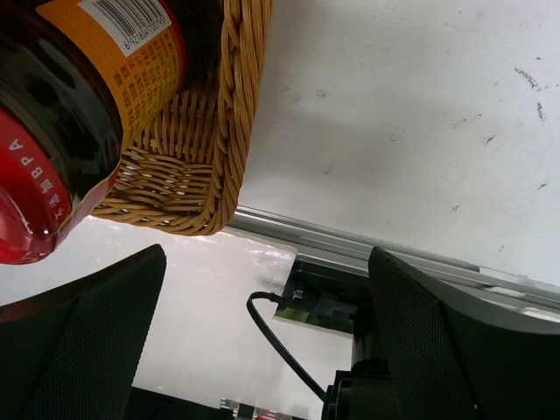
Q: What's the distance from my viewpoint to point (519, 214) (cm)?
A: 22.9 centimeters
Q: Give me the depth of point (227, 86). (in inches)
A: 5.5 inches
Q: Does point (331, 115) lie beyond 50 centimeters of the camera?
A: no
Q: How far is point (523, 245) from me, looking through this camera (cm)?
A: 24.8 centimeters
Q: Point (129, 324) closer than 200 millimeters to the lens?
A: yes
